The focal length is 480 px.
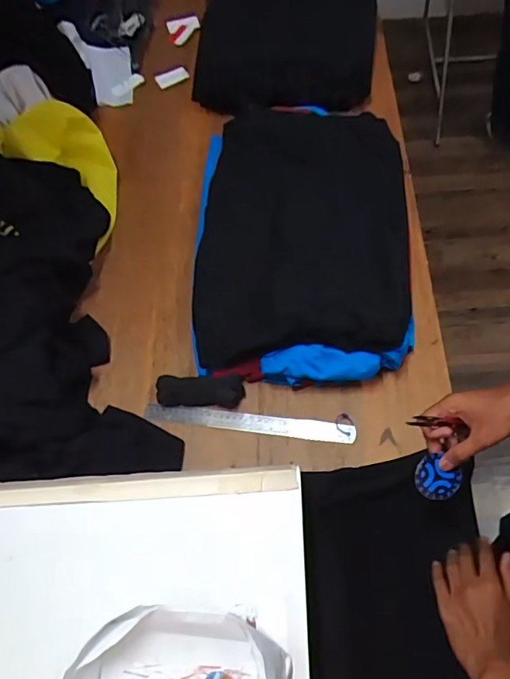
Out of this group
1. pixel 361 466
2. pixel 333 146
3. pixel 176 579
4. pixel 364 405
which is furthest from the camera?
pixel 333 146

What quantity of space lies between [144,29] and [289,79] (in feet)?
1.382

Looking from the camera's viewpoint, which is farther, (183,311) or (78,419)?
(183,311)

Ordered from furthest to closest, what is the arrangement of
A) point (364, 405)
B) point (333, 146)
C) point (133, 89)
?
1. point (133, 89)
2. point (333, 146)
3. point (364, 405)

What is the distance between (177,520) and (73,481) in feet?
0.431

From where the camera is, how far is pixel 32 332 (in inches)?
31.29

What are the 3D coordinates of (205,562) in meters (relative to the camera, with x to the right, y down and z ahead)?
(-0.050, 0.238, 0.491)

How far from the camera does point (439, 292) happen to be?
5.527 feet

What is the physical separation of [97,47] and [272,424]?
90.7 cm

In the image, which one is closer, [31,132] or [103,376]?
[103,376]

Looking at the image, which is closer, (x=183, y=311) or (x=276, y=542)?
(x=276, y=542)

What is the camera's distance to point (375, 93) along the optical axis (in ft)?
3.650

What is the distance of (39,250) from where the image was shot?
0.810m

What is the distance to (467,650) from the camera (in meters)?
0.430

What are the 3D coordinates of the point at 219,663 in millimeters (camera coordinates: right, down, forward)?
(-34, 311, 426)

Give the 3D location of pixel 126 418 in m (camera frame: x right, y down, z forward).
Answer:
(-0.184, 0.129, 0.760)

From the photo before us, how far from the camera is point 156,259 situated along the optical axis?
0.936 metres

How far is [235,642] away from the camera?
1.404 feet

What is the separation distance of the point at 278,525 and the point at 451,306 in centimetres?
138.7

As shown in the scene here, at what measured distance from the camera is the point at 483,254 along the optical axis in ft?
5.782

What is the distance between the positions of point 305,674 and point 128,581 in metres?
0.206

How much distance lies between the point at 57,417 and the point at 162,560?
31.4 centimetres

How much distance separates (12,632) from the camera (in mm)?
487
